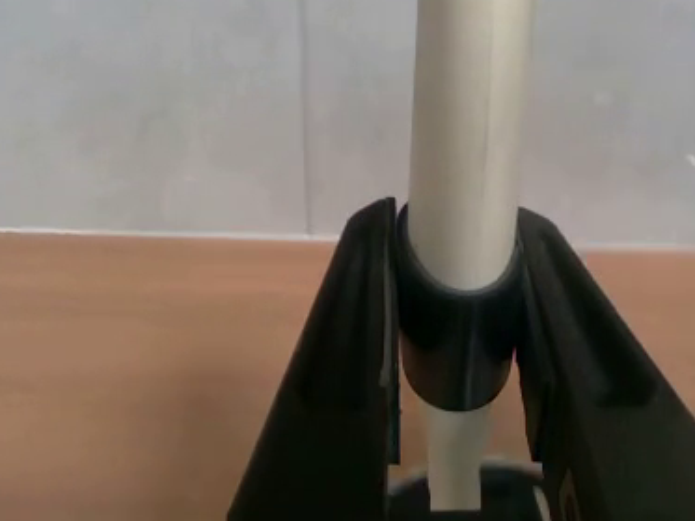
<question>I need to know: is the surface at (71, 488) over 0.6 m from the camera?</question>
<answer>no</answer>
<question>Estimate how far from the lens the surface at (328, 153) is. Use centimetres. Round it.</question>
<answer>about 69 cm</answer>
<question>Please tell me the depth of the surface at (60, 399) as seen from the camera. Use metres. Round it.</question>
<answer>about 0.52 m</answer>
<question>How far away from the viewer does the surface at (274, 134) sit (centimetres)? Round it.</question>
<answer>about 68 cm</answer>
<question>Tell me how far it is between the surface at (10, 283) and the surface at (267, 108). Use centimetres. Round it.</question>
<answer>about 31 cm</answer>
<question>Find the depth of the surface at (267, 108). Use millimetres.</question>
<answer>about 656 mm</answer>
